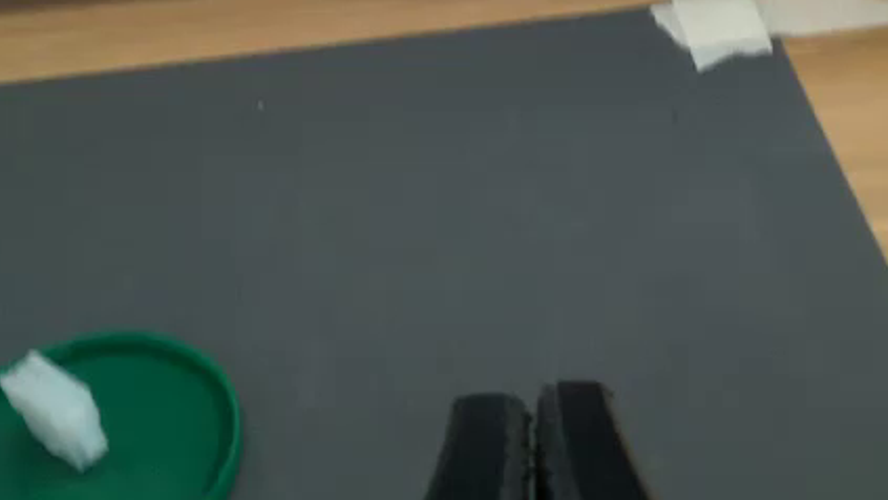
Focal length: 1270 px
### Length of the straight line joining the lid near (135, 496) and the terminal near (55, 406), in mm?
The direct distance between the lid and the terminal works out to 33 mm.

